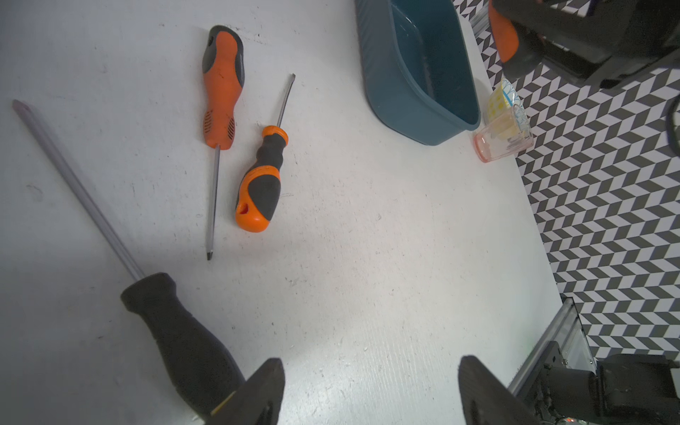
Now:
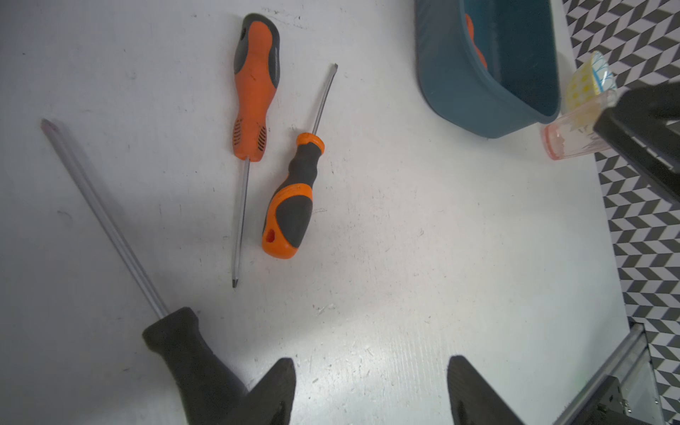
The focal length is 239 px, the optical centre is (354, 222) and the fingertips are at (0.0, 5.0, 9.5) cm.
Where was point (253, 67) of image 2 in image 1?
[222, 67]
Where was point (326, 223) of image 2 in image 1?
[293, 206]
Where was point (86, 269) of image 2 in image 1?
[57, 239]
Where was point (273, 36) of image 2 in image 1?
[238, 44]
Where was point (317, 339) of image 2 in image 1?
[291, 309]
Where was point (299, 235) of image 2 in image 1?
[270, 209]
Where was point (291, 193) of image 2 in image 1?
[261, 172]
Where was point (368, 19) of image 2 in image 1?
[319, 42]
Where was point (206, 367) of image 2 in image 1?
[186, 329]
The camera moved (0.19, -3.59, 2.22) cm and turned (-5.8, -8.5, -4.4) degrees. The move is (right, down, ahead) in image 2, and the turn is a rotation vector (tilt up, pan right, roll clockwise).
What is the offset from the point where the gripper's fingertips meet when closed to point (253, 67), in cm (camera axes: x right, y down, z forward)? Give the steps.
Same point in image 1: (222, 67)
Lens distortion: small, but non-square pixels can throw off triangulation
Depth by eye ~ 14.1 cm
Right of the camera ~ -6.0 cm
Down from the camera ~ -8.7 cm
Offset = (right, down, depth) - fingertips = (-6.0, -8.7, 14.1) - (0.0, 5.0, 9.5) = (-6.0, -13.7, 4.6) cm
Between the fingers? no
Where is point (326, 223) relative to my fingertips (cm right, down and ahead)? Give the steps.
Same point in image 1: (293, 206)
Lens distortion: small
With the camera's turn undone = (293, 206) rotated by (5.8, 8.5, 4.4) degrees = (331, 179)
Shift in y = 179 - 223 = -44 px
Pixels from centre = 179 - 222 = -43 px
Depth = (focal length * move down - pixels from centre * move ahead) / shift = (239 * (-3.59) - (-43) * 2.22) / (-44) = (-858.01 - (-95.46)) / (-44) = -762.55 / (-44) = 17.3 cm
Right of the camera = (x - centre x) * depth / focal length = (326 - 354) * 17.3 / 239 = -2.0 cm
Down from the camera = (y - centre y) * depth / focal length = (223 - 222) * 17.3 / 239 = 0.1 cm
Offset = (right, down, depth) - fingertips = (-2.0, 0.1, 17.3) - (0.0, 5.0, 9.5) = (-2.0, -4.9, 7.8) cm
Between the fingers? no
